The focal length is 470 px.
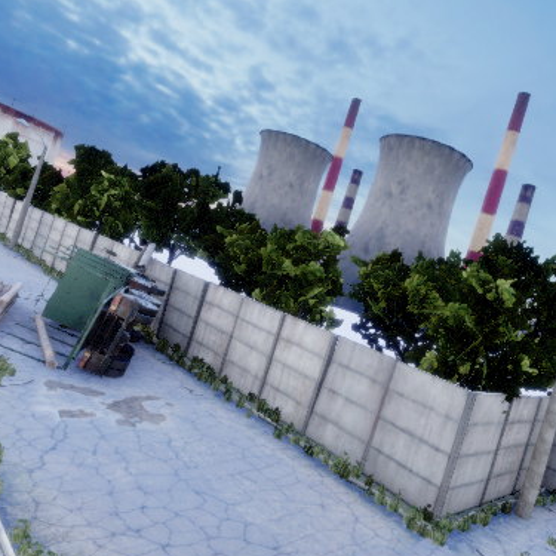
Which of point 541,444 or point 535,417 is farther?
point 535,417

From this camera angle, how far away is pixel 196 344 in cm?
2296

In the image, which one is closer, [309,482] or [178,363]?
[309,482]

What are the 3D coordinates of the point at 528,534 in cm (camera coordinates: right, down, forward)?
(766, 783, 1361)

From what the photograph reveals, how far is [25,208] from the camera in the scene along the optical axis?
42422 millimetres

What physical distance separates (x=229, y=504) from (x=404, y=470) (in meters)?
5.57

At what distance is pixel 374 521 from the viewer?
1208cm

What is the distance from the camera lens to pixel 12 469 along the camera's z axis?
10.5 m

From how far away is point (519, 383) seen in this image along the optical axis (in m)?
14.3

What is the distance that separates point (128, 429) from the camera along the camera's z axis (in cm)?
1382

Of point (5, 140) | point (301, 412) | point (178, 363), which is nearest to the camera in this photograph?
point (301, 412)

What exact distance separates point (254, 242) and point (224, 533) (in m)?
15.8

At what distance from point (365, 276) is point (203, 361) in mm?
8304

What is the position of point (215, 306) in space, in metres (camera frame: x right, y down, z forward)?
(-2.67, 1.32, 22.52)

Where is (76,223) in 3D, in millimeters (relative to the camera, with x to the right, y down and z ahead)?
(-15495, -4319, 40158)

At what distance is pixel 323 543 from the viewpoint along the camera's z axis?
34.5 feet

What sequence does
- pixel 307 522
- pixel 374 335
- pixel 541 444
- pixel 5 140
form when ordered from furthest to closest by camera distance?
pixel 5 140 > pixel 374 335 > pixel 541 444 > pixel 307 522

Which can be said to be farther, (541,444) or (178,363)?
(178,363)

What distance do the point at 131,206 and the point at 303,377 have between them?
30.7m

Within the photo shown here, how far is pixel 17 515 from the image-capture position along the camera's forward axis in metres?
9.14

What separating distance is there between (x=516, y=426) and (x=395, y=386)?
4932 mm

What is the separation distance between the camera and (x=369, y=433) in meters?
15.1

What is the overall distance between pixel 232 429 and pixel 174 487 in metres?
4.56
